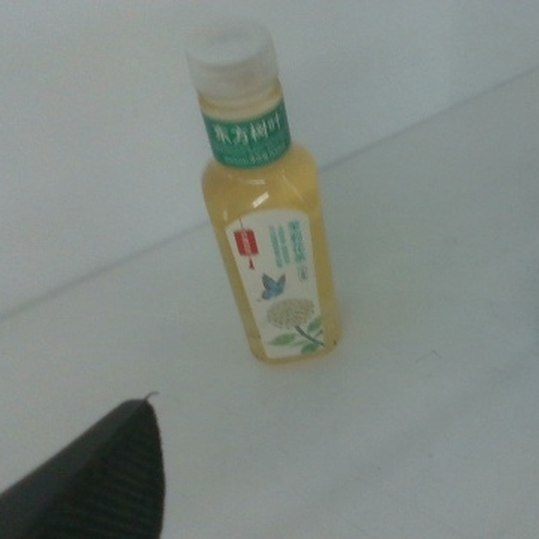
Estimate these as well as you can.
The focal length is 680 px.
Q: Must the end effector translate rightward to align with the tea bottle at (268,225)? (yes/no)
A: No
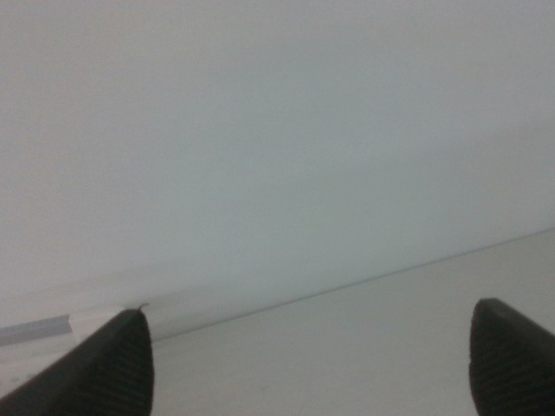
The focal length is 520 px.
Q: Must the end effector translate rightward to align with the grey handle bar at (31,333)? (yes/no)
A: No
